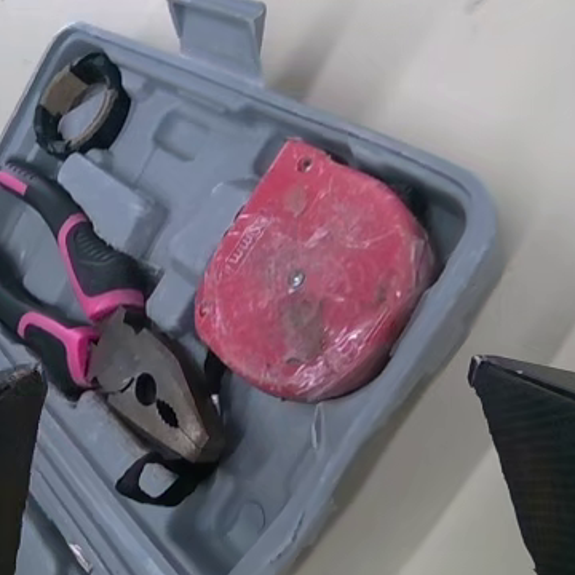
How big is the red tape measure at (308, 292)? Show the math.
Real size ≈ 5.5 cm
Edges: (255, 385), (373, 178)
Size in pixels = √((373 - 255)² + (385 - 178)²) = 238 px
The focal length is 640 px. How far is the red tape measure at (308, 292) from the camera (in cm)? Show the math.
Depth = focal length · real size / size in pixels = 640 · 5.5 / 238 = 14.8 cm
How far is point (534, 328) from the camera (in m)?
0.14
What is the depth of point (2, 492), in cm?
8.1
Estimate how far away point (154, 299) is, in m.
0.19
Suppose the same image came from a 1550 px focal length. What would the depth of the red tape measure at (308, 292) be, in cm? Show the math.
Depth = focal length · real size / size in pixels = 1550 · 5.5 / 238 = 35.8 cm
